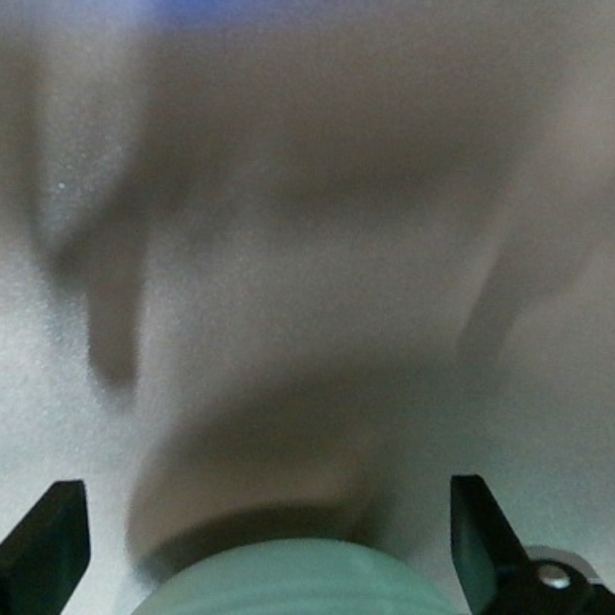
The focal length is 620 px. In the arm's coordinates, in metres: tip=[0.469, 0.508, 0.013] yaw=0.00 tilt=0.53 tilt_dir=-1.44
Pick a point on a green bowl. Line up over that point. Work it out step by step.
Green bowl: at (292, 593)
Where the gripper would land: (270, 443)
Gap right in the image ~ 0.003 m
Gap up in the image ~ -0.015 m
Image right, in the arm's axes = (cos(yaw), sin(yaw)) = (cos(0.00), sin(0.00)) = (1.000, 0.000)
Image up, in the arm's axes = (-sin(yaw), cos(yaw)) = (0.000, 1.000)
Move = gap right * image right + gap up * image up = 0.003 * (1.000, 0.000) + (-0.015) * (0.000, 1.000) = (0.003, -0.015) m
Target = tip + move = (0.469, 0.508) + (0.003, -0.015) = (0.472, 0.493) m
Length of the move = sqrt(0.003**2 + (-0.015)**2) = 0.015 m
Lined up before the move (within 0.02 m)? 0.015 < 0.02, so yes
